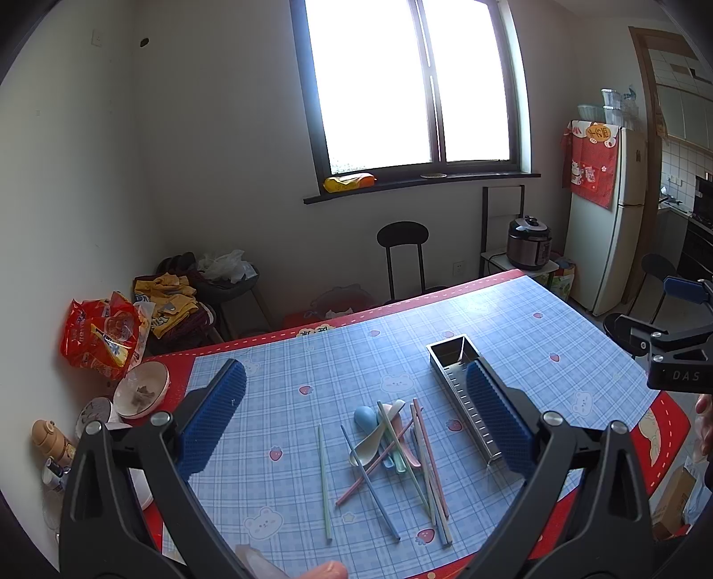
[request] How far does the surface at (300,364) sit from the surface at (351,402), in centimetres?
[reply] 16.7 cm
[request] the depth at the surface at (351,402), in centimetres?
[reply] 49.6 cm
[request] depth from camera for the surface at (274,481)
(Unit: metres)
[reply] 0.356 m
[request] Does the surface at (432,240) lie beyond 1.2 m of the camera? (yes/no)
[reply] yes
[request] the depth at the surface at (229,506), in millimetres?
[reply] 307 mm
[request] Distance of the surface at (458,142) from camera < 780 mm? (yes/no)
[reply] no
